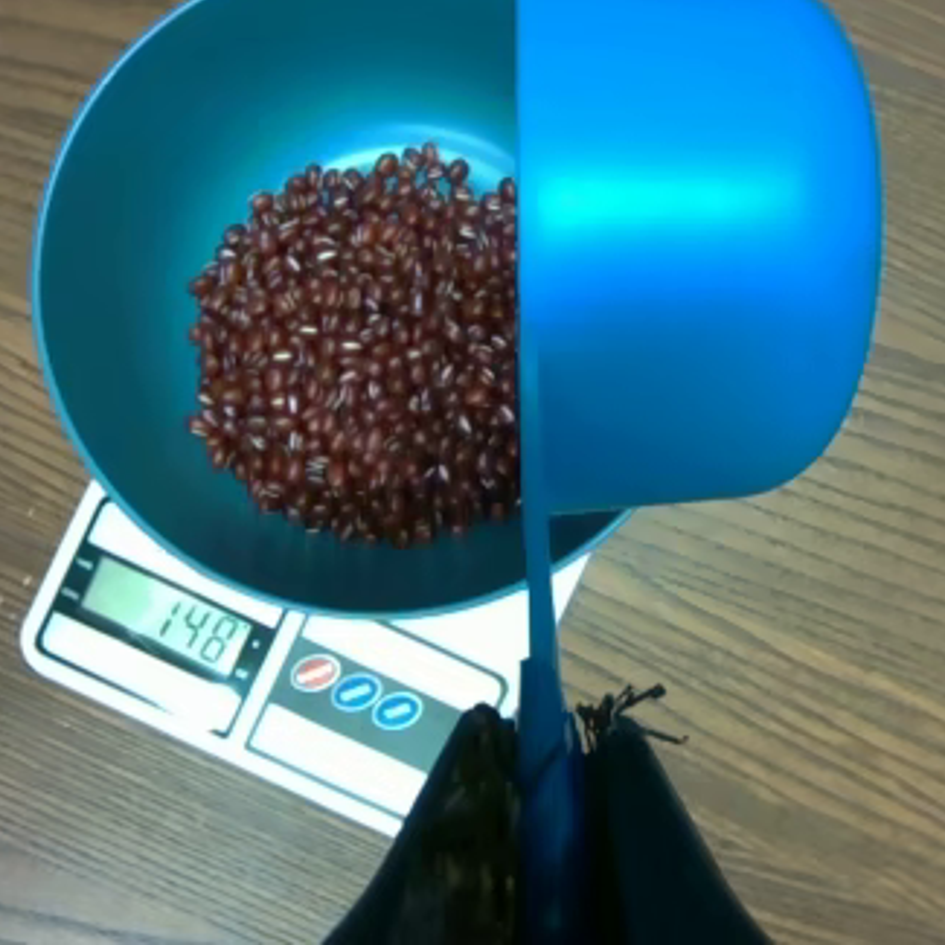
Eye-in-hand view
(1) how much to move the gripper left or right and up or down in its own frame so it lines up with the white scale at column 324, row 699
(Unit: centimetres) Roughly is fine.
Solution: 8 centimetres left and 13 centimetres down
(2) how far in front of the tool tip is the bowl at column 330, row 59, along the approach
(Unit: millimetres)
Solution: Roughly 212 millimetres
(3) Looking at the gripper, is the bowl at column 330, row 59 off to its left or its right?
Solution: Left
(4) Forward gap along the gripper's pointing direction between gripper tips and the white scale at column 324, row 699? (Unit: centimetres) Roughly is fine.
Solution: Roughly 16 centimetres
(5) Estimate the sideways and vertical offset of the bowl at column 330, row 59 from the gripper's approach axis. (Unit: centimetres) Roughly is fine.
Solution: 7 centimetres left and 5 centimetres up
